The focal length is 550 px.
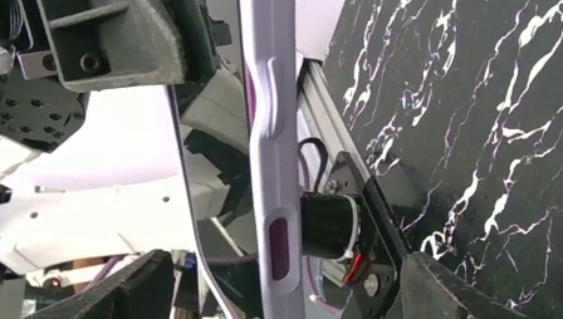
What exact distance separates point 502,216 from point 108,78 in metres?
0.253

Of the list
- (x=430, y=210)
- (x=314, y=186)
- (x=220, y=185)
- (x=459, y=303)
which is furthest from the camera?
(x=314, y=186)

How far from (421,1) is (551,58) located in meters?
0.188

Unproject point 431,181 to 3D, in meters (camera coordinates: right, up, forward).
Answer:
(0.117, -0.017, 0.417)

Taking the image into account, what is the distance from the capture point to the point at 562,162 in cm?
29.3

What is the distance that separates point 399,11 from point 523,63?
206 mm

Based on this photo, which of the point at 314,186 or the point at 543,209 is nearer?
the point at 543,209

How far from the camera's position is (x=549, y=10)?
0.325 m

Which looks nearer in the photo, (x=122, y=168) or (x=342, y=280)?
(x=342, y=280)

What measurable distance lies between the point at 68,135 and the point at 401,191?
0.264 m

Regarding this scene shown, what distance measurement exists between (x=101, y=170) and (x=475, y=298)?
75.6cm

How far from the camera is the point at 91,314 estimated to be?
0.313 ft

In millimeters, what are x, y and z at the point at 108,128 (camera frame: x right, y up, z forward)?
(-236, 41, 766)

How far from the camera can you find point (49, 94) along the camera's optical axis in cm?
31.3

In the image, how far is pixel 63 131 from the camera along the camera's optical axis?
340 millimetres

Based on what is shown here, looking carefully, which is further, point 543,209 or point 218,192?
point 543,209

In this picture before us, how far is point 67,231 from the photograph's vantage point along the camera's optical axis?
47.3 cm

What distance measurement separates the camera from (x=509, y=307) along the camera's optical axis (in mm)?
311

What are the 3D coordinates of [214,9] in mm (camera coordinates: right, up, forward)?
(-19, 42, 158)

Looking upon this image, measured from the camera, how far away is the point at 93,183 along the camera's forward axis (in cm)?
80.7

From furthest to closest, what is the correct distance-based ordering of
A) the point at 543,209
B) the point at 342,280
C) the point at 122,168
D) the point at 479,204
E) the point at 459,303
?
the point at 122,168, the point at 342,280, the point at 479,204, the point at 543,209, the point at 459,303

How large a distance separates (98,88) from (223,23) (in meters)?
0.063

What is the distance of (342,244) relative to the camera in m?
0.495
